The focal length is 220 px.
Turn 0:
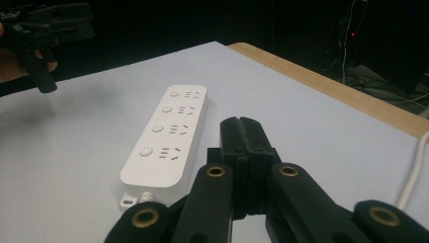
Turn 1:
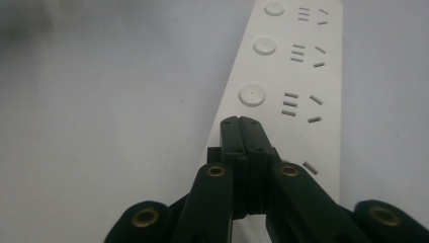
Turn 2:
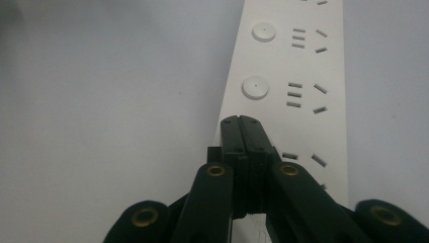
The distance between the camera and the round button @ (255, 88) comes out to 0.126 m.
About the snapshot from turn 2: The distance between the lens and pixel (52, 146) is 0.144 m.
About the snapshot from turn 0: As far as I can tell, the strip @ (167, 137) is 0.280 m from the camera.
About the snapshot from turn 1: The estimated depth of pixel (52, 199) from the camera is 0.133 m.
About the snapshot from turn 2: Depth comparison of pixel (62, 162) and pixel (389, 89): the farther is pixel (389, 89).
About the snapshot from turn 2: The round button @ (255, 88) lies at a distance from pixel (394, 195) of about 0.108 m.
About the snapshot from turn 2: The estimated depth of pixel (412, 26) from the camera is 0.192 m.
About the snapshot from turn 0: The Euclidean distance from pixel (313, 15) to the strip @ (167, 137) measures 1.572 m.
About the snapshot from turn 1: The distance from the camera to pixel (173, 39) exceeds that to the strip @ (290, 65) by 0.060 m.
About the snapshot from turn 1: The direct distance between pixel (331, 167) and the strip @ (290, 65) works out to 0.069 m.
